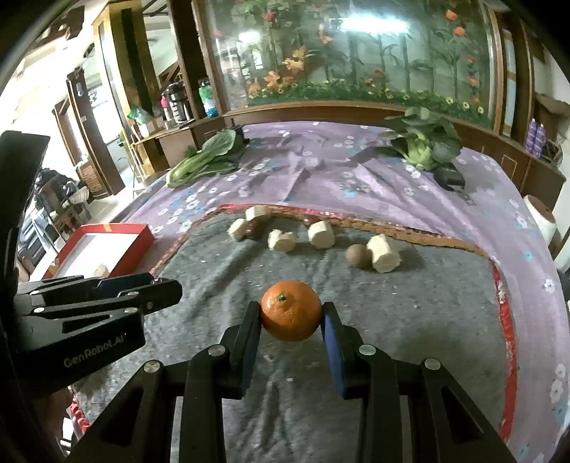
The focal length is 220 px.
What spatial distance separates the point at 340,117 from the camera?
1.07 meters

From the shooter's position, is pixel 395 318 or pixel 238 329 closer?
pixel 238 329

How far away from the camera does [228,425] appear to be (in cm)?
12.2

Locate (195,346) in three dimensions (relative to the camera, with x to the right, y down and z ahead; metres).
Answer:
(-0.081, 0.083, 0.170)

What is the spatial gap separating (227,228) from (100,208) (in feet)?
12.47

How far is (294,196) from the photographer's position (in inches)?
12.39

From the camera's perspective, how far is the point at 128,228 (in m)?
0.31

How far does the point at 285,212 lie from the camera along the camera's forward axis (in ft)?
0.91

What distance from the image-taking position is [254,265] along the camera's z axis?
231 millimetres

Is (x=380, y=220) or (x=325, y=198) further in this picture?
(x=325, y=198)

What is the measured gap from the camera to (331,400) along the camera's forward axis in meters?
0.13

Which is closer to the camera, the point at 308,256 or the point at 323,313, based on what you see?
the point at 323,313

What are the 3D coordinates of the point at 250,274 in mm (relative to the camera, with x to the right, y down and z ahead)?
(-37, 22, 223)

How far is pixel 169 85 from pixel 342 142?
1836 millimetres

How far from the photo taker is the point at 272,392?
140 mm

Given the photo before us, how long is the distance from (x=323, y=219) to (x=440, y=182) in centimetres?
23.7

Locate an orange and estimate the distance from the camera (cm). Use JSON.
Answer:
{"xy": [291, 310], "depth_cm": 10.5}

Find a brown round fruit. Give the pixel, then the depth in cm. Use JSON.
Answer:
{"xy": [358, 255], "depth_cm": 19.7}

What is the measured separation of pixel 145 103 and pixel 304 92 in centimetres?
159.7
